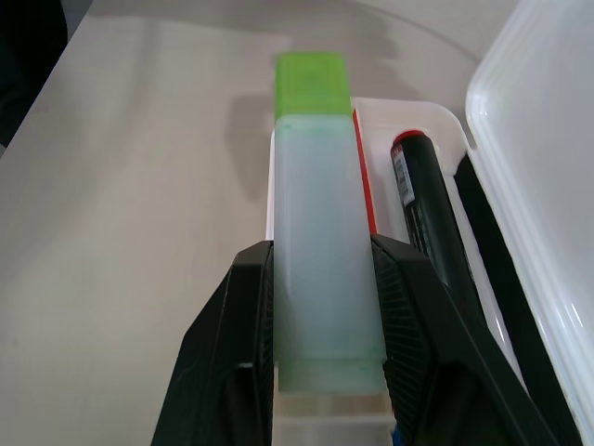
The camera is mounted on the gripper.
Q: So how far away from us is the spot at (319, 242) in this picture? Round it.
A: The depth of the spot at (319, 242) is 9cm.
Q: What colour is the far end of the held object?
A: The far end of the held object is bright green.
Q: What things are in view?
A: Gripper fingers, a pale object with a green end, a black cylinder, a white container
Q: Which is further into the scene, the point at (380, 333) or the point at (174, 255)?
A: In terms of distance to the camera, between the point at (380, 333) and the point at (174, 255) the larger belongs to the point at (174, 255).
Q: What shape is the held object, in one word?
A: Rectangular
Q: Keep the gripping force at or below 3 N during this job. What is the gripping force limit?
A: 3 N
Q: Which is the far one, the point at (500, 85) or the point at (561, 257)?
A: Measured from the camera, the farther of the point at (500, 85) and the point at (561, 257) is the point at (500, 85).
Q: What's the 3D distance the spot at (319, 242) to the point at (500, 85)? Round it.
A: The vector from the spot at (319, 242) to the point at (500, 85) has a length of 13cm.
